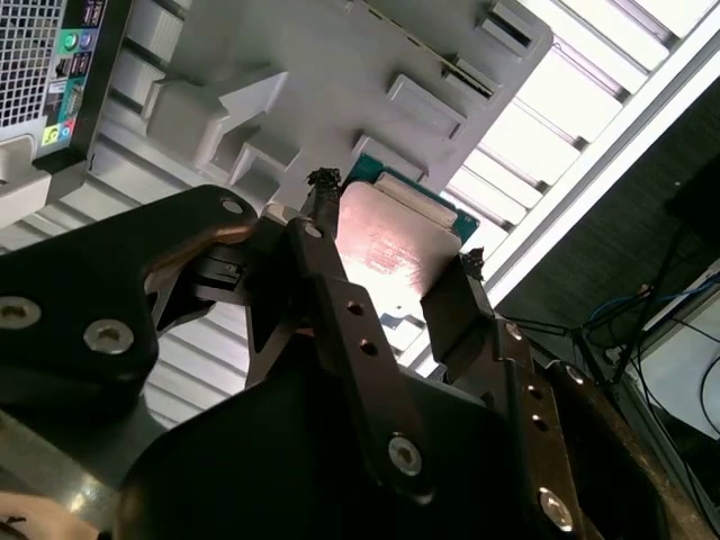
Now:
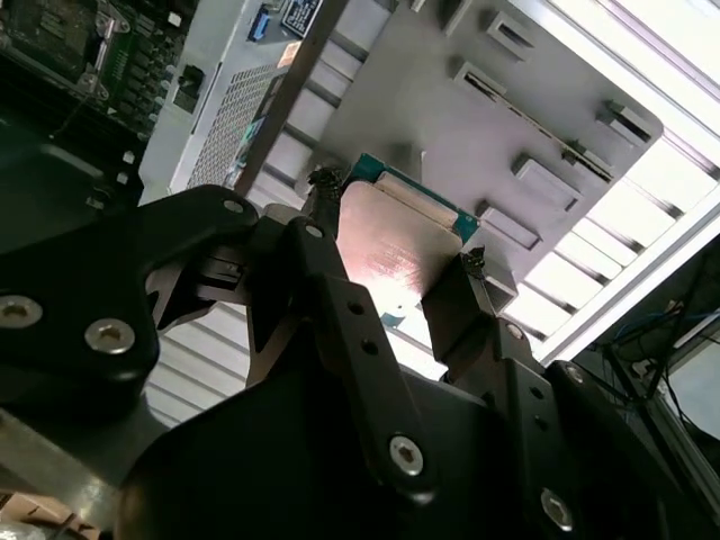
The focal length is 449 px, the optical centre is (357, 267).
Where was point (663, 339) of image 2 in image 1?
[633, 322]
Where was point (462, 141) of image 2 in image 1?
[328, 58]
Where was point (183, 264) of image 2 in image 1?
on the gripper
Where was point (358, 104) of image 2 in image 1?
[207, 16]
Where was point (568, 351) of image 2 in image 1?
hidden
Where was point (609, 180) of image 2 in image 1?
[489, 96]
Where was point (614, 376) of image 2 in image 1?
[584, 361]
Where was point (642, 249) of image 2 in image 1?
[548, 188]
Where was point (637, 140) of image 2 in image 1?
[519, 47]
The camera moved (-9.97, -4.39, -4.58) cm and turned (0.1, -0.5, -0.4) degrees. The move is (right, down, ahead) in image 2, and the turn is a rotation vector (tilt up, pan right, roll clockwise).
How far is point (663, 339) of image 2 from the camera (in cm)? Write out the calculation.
Match in image 1: (633, 322)
Lens distortion: small
With the camera's turn undone = (633, 322) rotated by (-0.1, 0.5, 0.4) degrees = (638, 325)
Disparity in x = 638 - 663 = -25 px
Pixels from centre = 638 - 357 = 281 px
Depth = (focal length * move right - pixels from centre * move ahead) / disparity = (449 * (-9.97) - 281 * (-4.58)) / (-25) = (-4476.53 - (-1286.98)) / (-25) = -3189.55 / (-25) = 127.6 cm
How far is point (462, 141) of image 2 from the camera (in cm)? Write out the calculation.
Match in image 1: (328, 58)
Lens distortion: small
With the camera's turn undone = (328, 58) rotated by (-0.1, 0.5, 0.4) degrees = (333, 59)
Disparity in x = 333 - 462 = -129 px
Pixels from centre = 333 - 357 = -24 px
Depth = (focal length * move right - pixels from centre * move ahead) / disparity = (449 * (-9.97) - (-24) * (-4.58)) / (-129) = (-4476.53 - 109.92) / (-129) = -4586.45 / (-129) = 35.6 cm
